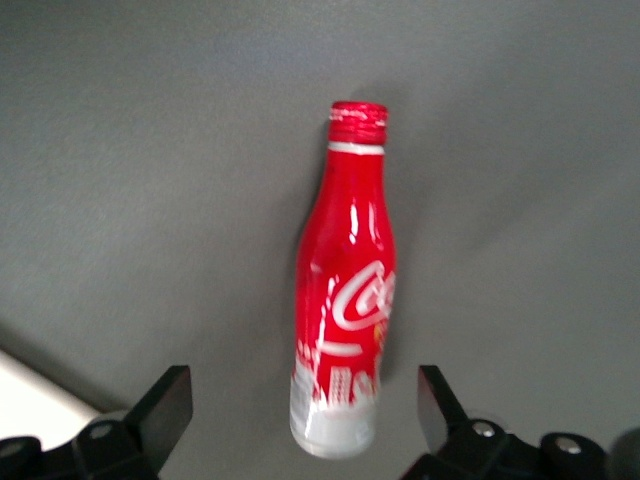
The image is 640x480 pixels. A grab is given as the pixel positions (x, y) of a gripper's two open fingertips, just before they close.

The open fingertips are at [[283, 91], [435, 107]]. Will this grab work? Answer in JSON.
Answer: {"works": false, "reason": "off_balance"}

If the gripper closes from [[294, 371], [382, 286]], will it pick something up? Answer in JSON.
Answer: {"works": false, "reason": "too_narrow"}

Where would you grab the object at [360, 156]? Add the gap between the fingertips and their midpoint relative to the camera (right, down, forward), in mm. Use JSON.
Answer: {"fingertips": [[275, 280], [404, 282]], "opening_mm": 71, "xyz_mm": [9, 22, 210]}

